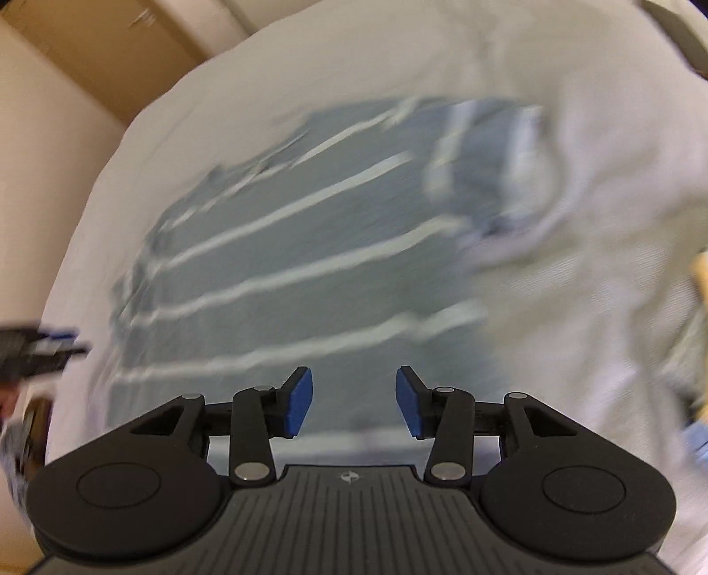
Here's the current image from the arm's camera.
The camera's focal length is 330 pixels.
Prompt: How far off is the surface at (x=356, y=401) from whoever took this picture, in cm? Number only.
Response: 20.1

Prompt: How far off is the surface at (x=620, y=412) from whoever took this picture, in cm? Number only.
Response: 12.8

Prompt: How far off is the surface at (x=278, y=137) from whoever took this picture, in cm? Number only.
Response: 36.5

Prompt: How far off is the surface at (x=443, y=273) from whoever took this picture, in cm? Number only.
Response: 21.1

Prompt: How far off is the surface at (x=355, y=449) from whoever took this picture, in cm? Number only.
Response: 18.8

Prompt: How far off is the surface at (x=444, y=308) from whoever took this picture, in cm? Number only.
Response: 20.2

